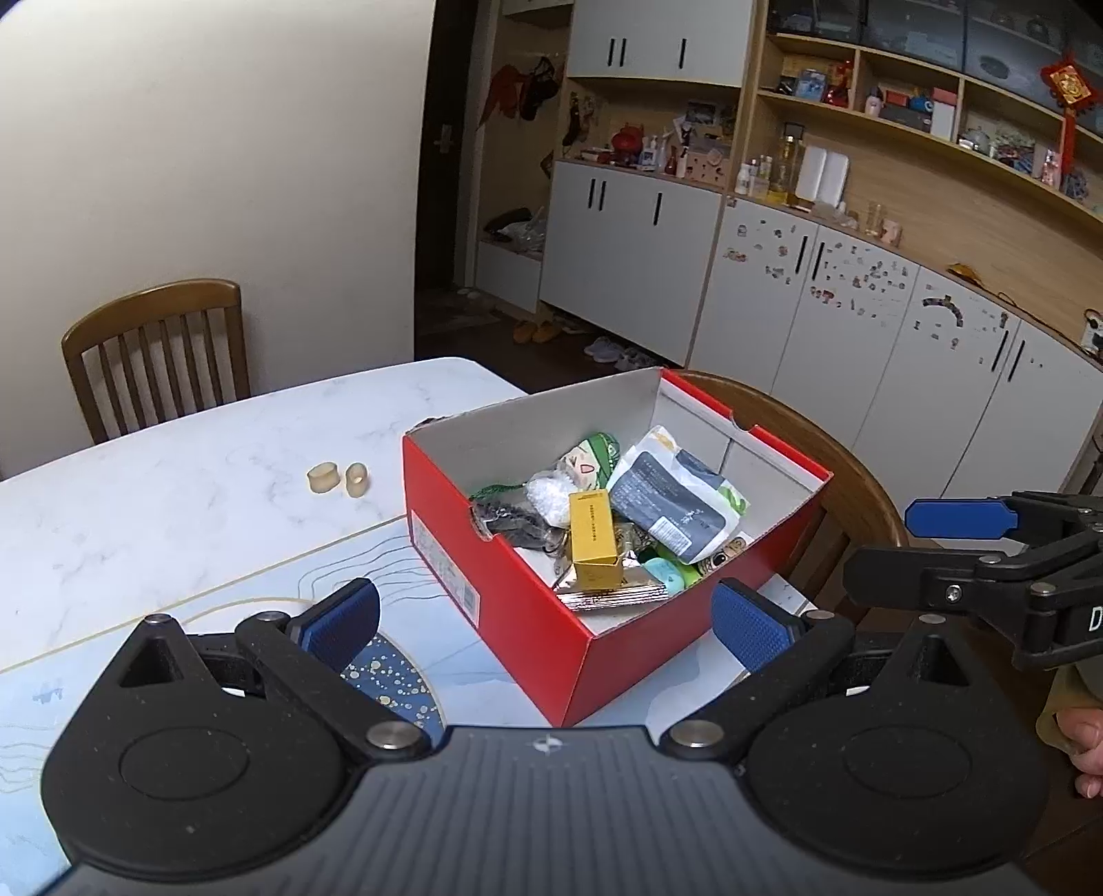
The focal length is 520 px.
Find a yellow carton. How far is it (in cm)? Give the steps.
Location: (595, 558)
Edge pixels: (570, 544), (615, 537)
Size in pixels = √((615 - 570)² + (544 - 537)²) = 46 px
Physical size ≈ 3.1 cm
Depth = focal length × physical size / size in pixels = 520 × 3.1 / 46 = 35.0 cm
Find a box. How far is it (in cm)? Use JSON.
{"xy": [572, 661], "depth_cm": 25.4}
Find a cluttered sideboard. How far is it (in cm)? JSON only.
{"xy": [764, 213], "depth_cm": 168.6}
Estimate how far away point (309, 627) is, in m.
0.094
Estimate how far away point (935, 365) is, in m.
1.376
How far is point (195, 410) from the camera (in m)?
1.047
